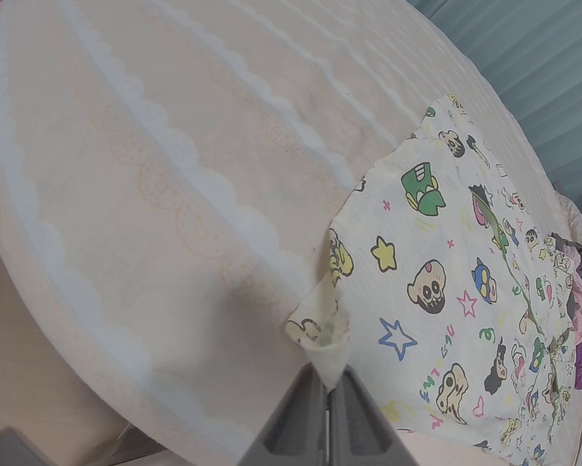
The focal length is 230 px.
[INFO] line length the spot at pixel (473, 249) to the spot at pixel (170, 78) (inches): 10.8
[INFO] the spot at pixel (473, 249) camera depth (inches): 6.8
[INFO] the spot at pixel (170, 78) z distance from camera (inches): 4.8
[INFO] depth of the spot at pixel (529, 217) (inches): 11.6
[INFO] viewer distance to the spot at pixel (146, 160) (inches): 4.0
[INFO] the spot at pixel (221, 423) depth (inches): 3.0
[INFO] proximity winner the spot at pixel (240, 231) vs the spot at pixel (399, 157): spot at pixel (240, 231)
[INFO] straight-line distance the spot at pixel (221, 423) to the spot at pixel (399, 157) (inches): 8.2
